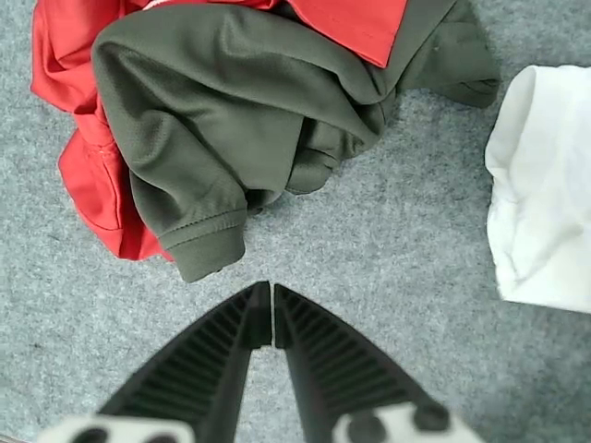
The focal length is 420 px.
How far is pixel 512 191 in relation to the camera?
22.4cm

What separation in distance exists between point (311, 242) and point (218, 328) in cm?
15.7

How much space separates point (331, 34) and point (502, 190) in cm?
12.5

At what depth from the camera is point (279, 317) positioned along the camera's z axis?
122 mm

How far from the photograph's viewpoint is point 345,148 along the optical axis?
0.23 meters

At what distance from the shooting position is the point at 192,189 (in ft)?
0.64

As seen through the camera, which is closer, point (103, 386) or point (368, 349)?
point (368, 349)

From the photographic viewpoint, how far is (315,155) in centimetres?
22.5

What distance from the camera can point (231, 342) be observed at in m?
0.10

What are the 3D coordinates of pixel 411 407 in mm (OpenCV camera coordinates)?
(22, 34, 78)

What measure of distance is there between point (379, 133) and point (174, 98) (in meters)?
0.11

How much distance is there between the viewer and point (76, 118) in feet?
0.69

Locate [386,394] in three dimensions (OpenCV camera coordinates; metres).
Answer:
(0.019, 0.035, 0.085)

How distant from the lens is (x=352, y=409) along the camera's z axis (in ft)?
0.27

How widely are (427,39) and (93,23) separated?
175 mm

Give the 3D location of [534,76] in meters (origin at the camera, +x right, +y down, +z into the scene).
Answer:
(0.120, -0.073, 0.209)

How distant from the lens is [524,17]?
0.762ft

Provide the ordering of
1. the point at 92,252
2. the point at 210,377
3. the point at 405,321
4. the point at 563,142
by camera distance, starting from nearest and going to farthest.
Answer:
the point at 210,377
the point at 563,142
the point at 405,321
the point at 92,252

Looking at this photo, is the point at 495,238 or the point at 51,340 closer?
the point at 495,238

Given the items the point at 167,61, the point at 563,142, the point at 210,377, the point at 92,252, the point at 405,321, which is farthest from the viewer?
the point at 92,252

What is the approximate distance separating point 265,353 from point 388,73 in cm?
18.7

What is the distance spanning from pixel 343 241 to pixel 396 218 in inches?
1.40

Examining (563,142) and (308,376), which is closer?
(308,376)
